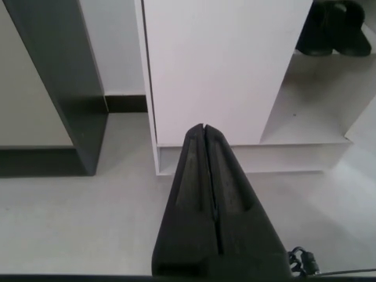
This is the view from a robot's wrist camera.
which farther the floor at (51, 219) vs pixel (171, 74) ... floor at (51, 219)
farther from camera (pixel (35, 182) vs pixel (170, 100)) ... pixel (35, 182)
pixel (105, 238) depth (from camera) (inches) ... 18.0
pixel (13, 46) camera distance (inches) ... 12.0
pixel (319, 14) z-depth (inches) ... 16.0
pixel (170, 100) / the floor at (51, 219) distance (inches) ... 12.9
